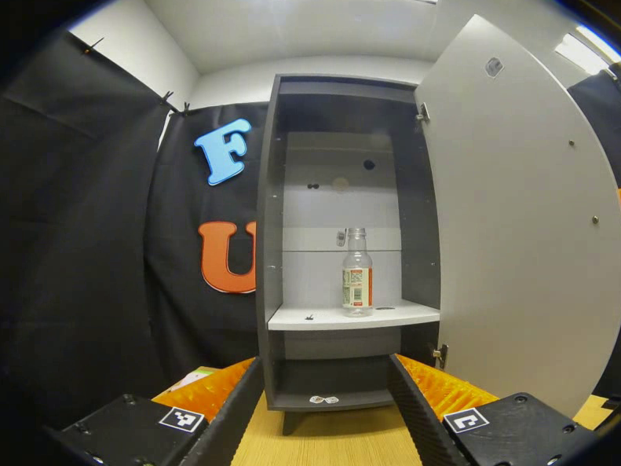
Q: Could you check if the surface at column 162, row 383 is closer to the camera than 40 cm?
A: no
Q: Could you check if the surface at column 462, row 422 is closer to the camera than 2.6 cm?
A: no
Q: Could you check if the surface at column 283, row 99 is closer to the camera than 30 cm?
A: no
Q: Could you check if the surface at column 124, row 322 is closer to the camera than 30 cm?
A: no
